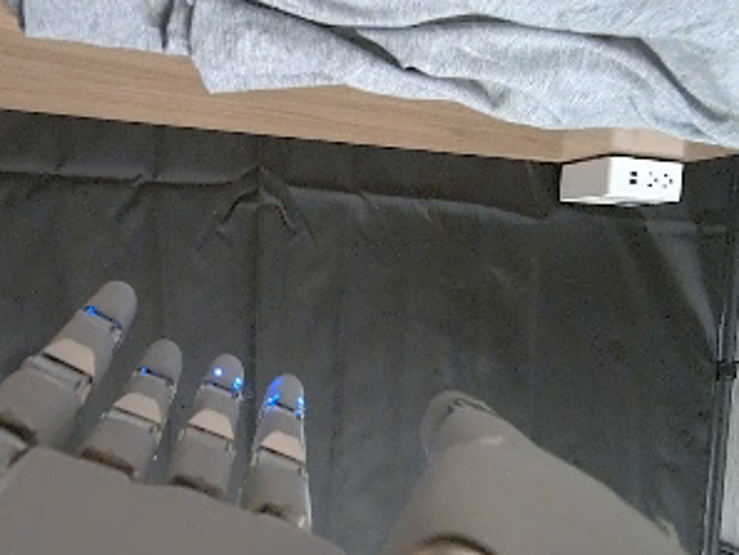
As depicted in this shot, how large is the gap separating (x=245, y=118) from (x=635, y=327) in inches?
26.35

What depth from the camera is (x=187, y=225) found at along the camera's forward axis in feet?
1.673

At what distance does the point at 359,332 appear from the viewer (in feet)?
2.051

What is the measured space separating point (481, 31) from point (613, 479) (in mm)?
747

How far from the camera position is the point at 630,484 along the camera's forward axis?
900 mm

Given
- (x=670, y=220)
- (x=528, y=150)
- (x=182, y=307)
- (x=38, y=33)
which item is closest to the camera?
(x=38, y=33)

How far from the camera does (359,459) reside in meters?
0.620

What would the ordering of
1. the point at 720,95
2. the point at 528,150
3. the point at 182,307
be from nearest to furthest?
1. the point at 720,95
2. the point at 182,307
3. the point at 528,150

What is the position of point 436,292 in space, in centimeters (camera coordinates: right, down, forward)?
(7.1, 2.0, 69.3)

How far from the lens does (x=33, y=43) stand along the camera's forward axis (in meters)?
0.312

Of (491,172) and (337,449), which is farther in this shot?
(491,172)

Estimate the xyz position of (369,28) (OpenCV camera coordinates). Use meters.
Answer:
(-0.004, -0.113, 0.299)

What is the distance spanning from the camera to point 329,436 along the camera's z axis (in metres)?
0.597

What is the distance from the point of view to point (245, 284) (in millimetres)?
543

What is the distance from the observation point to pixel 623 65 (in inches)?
14.03

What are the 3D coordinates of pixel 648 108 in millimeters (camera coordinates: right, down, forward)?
(160, -91, 399)

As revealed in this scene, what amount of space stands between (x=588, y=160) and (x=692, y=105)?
1.392ft

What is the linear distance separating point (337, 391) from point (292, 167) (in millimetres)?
226

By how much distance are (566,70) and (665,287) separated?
0.694m

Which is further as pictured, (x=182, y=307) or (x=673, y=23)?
(x=182, y=307)

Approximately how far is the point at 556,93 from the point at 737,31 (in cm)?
10.1

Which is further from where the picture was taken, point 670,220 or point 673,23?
point 670,220

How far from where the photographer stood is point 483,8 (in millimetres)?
264
